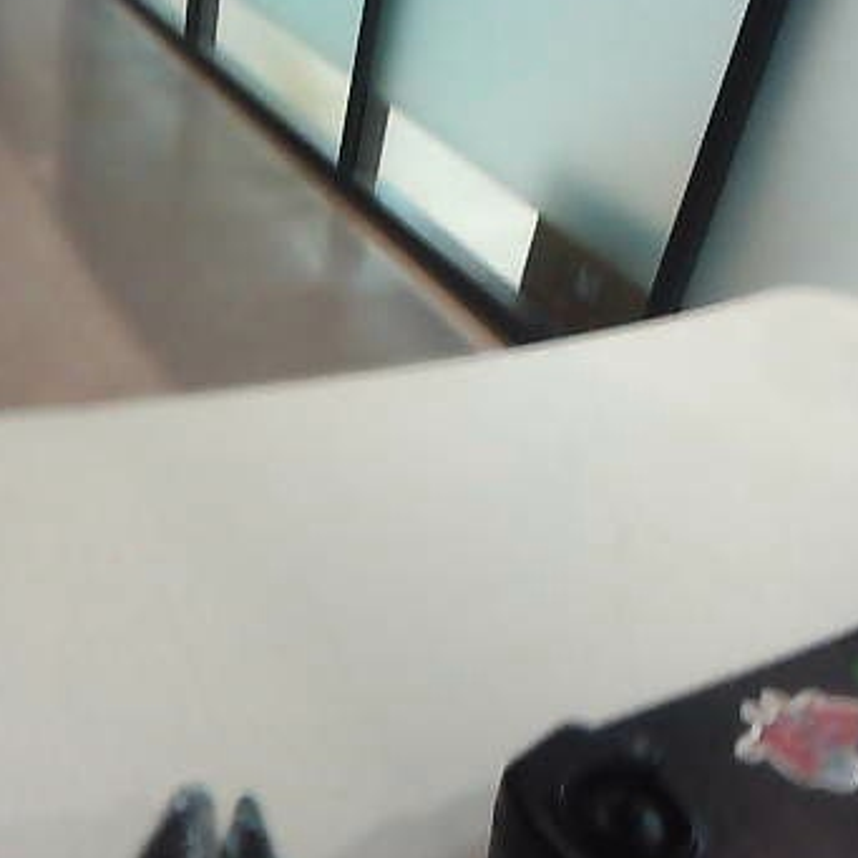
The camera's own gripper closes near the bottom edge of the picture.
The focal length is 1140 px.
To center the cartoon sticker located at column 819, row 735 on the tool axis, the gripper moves 5.4 in to the right and 5.8 in down.
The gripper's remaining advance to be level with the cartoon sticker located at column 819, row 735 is 6.1 in.
